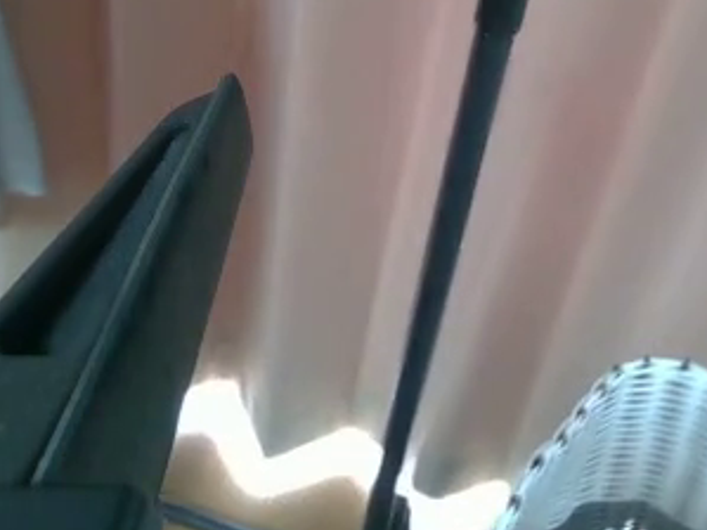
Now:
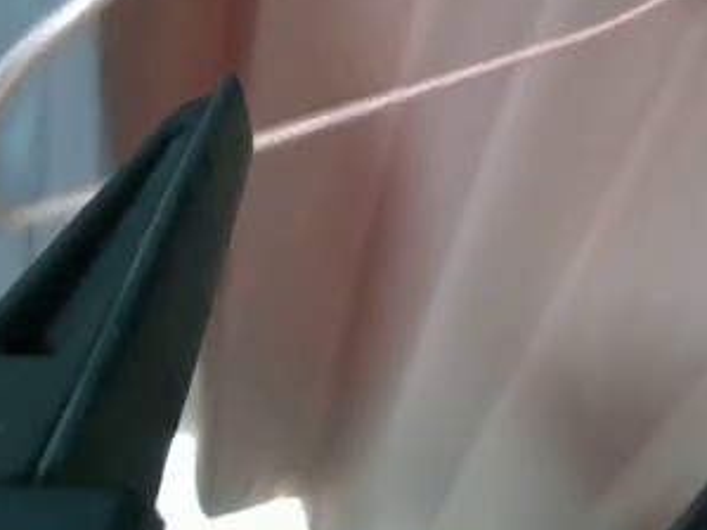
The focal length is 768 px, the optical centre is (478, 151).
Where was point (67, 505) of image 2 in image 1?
on the gripper
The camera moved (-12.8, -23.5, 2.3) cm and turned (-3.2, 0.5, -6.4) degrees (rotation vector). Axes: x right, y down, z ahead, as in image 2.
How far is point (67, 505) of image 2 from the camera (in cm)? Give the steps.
Same point in image 1: it moves with the camera, so can't triangulate
Estimated depth ~ 7.2 cm
